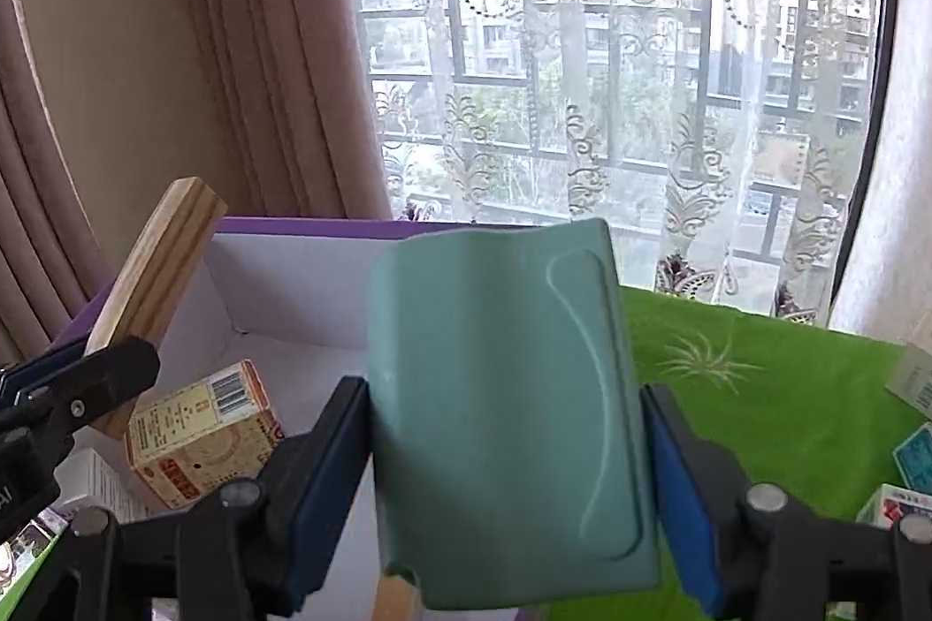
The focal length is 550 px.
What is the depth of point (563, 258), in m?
0.116
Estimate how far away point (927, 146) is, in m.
0.500
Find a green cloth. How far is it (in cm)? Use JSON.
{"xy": [763, 412], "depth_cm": 31.7}
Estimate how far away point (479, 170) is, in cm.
89.4
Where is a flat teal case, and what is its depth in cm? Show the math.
Pixel: (507, 403)
Edge pixels: (374, 430), (641, 402)
Span in the image = √((641 − 374)² + (430 − 402)²) = 268 px
Real span ≈ 5.4 cm
Distance from the camera = focal length × real span ÷ span in the image = 550 × 5.4 ÷ 268 = 11.1 cm
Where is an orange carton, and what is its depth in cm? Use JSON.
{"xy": [202, 434], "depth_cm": 26.5}
